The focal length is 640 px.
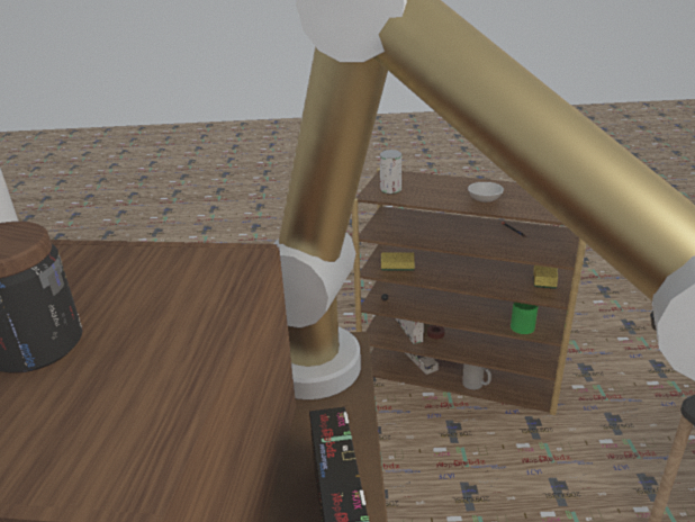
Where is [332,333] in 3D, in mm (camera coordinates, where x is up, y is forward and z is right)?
(-93, 816, -20)

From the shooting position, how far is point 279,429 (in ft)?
2.331

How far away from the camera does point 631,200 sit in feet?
1.620

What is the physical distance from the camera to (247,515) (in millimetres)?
583

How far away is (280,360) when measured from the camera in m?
0.710

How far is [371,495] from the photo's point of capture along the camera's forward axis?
68.0 cm

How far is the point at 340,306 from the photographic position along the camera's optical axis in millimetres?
2712

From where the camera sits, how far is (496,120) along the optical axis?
53.5 cm

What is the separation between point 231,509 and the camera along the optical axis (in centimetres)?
52.9

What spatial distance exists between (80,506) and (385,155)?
164.5 centimetres

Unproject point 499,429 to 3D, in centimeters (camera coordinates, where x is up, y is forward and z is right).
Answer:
(-54.2, 205.0, 49.1)

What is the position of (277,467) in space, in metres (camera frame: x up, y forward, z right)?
(-0.229, 0.702, -0.078)

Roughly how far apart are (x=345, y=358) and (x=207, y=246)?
0.810 feet

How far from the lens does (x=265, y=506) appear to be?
65.3 cm
